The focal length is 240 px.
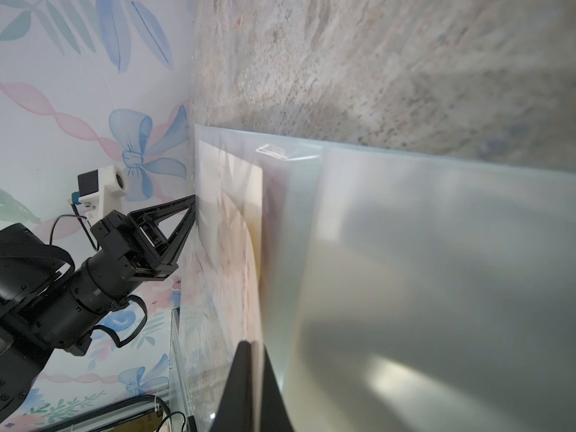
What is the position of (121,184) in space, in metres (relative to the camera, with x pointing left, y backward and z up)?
(0.210, -0.280, 0.037)

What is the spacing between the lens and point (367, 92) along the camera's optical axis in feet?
0.320

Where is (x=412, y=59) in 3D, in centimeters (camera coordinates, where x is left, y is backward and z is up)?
(-3.9, -8.4, 4.7)

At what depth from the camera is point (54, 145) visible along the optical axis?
305mm

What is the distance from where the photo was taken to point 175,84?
1.195 ft

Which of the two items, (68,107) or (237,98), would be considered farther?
(68,107)

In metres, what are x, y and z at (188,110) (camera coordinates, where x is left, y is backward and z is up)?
(0.170, -0.390, 0.166)

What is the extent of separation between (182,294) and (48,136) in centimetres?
30.1

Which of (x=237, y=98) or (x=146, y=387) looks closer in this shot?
(x=237, y=98)

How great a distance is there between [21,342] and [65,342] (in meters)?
0.035

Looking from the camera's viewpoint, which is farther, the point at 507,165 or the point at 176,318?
the point at 176,318

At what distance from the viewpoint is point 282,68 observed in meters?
0.142

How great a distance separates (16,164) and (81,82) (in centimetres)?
13.9

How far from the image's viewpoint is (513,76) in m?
0.066

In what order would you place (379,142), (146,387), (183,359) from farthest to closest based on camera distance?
(146,387), (183,359), (379,142)

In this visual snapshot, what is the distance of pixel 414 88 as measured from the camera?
84 millimetres

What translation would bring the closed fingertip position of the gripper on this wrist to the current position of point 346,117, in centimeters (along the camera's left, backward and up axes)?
(-3.6, -1.1, 8.9)

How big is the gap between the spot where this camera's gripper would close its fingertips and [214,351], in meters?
0.219

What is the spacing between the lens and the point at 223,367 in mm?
251

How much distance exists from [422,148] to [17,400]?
356mm

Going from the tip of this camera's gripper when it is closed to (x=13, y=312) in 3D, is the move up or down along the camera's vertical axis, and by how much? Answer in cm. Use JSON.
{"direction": "down", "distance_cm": 3.5}

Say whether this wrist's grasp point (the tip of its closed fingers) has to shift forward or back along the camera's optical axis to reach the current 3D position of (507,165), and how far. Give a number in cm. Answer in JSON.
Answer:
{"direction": "back", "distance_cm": 2.7}

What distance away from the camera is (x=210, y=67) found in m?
0.242

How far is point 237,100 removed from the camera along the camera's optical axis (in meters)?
0.193

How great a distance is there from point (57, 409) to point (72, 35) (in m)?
0.708

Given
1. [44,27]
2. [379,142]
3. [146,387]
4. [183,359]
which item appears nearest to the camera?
[379,142]

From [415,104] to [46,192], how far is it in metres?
0.466
